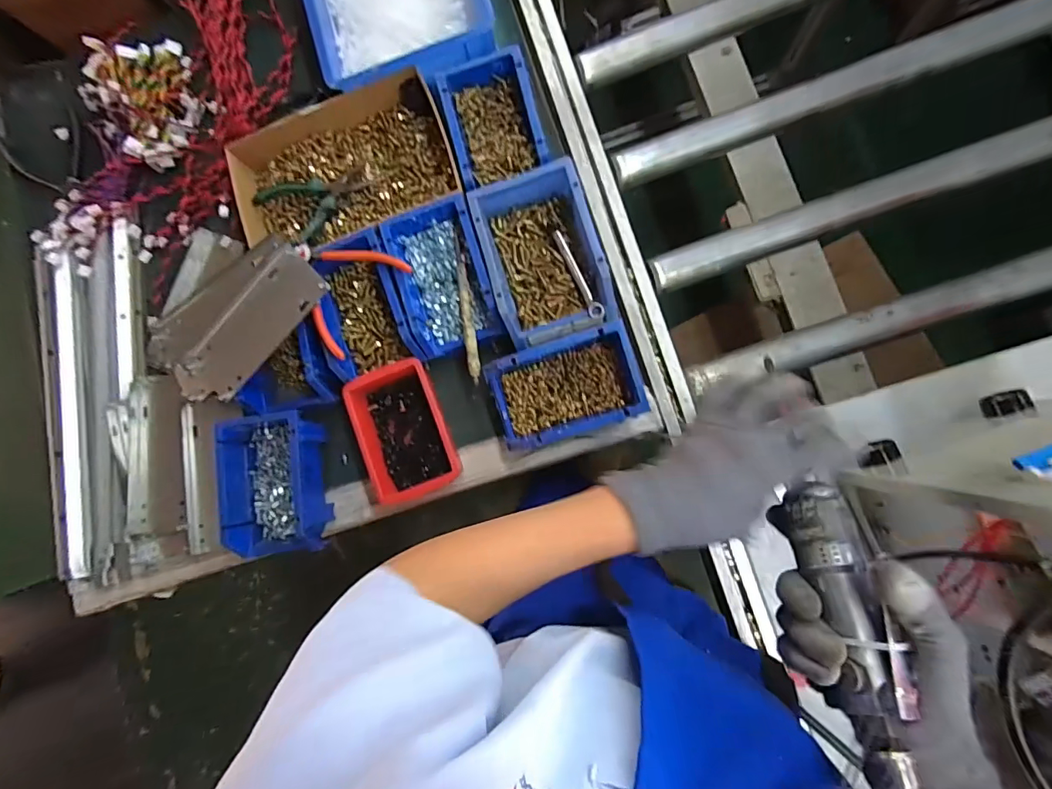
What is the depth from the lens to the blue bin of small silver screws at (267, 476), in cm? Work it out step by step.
Opposite edges: (276, 413), (276, 553)
True span across the line of sight ≈ 16.3 cm
Span in pixels = 553 - 413 = 140 px
Focal length ≈ 490 px
Depth = focal length × true span / span in pixels = 490 × 16.3 / 140 = 57.0 cm
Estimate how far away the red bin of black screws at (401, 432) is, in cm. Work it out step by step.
Opposite edges: (372, 370), (421, 500)
True span across the line of sight ≈ 16.3 cm
Span in pixels = √((421 - 372)² + (500 - 370)²) = 139 px
Depth = focal length × true span / span in pixels = 490 × 16.3 / 139 = 57.5 cm
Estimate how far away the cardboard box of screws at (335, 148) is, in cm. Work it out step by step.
Opposite edges: (235, 206), (443, 127)
True span across the line of sight ≈ 27.5 cm
Span in pixels = √((443 - 235)² + (206 - 127)²) = 222 px
Depth = focal length × true span / span in pixels = 490 × 27.5 / 222 = 60.7 cm
